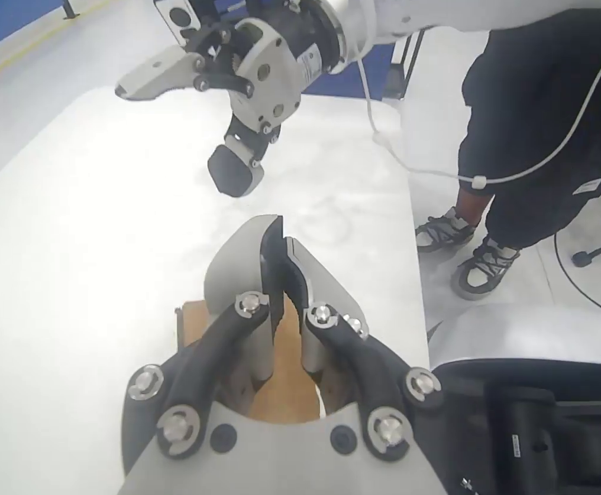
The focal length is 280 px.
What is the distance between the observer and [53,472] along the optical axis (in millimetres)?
193

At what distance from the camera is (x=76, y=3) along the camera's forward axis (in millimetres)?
2606

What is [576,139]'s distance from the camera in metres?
0.527

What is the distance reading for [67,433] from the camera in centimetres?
20.8

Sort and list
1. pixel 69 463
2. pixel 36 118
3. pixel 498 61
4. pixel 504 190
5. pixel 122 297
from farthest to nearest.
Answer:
pixel 36 118 → pixel 504 190 → pixel 498 61 → pixel 122 297 → pixel 69 463

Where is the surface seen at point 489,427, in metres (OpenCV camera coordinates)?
(0.408, 0.389, 0.605)

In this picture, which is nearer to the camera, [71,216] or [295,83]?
[295,83]

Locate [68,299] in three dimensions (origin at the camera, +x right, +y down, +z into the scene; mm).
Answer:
(-240, 54, 273)

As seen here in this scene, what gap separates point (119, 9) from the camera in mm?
2734

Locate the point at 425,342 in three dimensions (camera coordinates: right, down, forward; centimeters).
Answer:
(11.3, 8.6, 26.1)

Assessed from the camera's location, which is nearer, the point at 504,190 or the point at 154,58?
the point at 154,58

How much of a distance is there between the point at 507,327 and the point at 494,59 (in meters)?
0.595

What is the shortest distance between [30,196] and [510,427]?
96.8 cm

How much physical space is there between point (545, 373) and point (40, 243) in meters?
0.930

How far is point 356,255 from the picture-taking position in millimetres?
311

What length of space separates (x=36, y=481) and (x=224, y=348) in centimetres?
26.3

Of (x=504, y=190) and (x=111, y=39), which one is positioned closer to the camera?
(x=504, y=190)

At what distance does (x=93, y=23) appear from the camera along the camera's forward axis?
8.299 ft

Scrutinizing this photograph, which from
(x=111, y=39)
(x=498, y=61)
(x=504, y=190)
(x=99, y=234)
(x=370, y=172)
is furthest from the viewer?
(x=111, y=39)

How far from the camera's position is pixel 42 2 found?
2271mm

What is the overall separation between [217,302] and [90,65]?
9.543ft

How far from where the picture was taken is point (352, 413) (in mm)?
63

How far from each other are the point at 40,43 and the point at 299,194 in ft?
12.031
